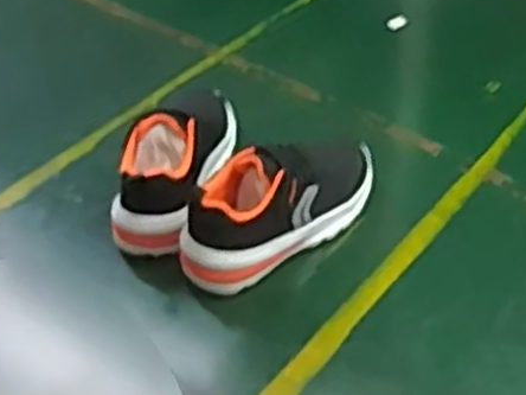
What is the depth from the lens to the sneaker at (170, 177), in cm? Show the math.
Edges: (214, 90), (124, 252)
True size across the line of sight ~ 17.9 cm
Size in the image = sqrt((214 - 124)**2 + (252 - 90)**2) = 185 px
Focal length ~ 860 px
Distance from the camera = focal length * true size / size in the image = 860 * 17.9 / 185 = 83.2 cm
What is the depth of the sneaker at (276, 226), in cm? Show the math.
Edges: (178, 258), (368, 146)
True size across the line of sight ~ 20.4 cm
Size in the image = sqrt((368 - 178)**2 + (258 - 146)**2) = 221 px
Distance from the camera = focal length * true size / size in the image = 860 * 20.4 / 221 = 79.4 cm
